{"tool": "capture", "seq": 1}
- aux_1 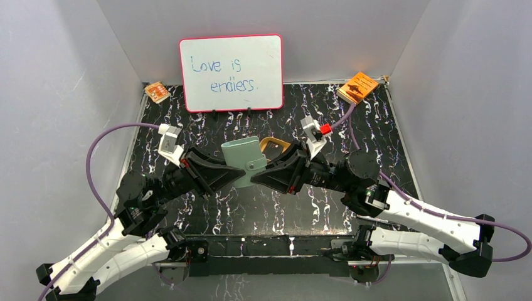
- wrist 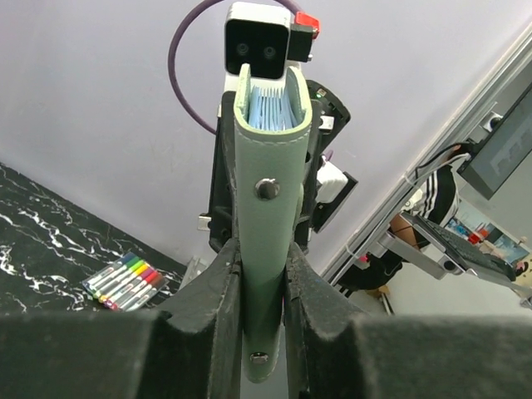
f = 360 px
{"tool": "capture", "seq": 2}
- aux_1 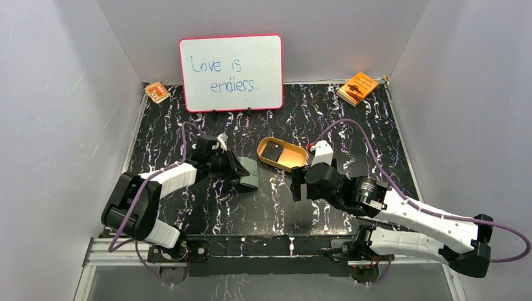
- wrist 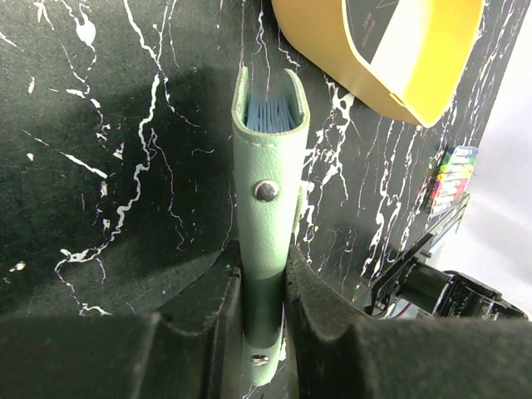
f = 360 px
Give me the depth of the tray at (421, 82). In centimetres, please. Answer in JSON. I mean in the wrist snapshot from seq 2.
{"result_cm": 27.8}
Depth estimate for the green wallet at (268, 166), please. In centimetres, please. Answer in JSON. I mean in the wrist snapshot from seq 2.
{"result_cm": 8.3}
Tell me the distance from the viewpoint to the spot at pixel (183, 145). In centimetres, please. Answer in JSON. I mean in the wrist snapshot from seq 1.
{"result_cm": 77.9}
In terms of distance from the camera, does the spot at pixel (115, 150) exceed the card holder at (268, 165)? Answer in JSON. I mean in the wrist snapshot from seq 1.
{"result": true}
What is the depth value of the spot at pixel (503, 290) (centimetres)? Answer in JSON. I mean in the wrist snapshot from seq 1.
{"result_cm": 256.3}
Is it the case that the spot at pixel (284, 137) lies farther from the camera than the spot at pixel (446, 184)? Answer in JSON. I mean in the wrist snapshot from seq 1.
{"result": false}
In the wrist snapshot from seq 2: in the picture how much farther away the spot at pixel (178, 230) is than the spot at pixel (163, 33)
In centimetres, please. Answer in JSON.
{"result_cm": 4.0}
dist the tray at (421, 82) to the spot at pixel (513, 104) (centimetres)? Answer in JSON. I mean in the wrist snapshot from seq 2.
{"result_cm": 45.6}
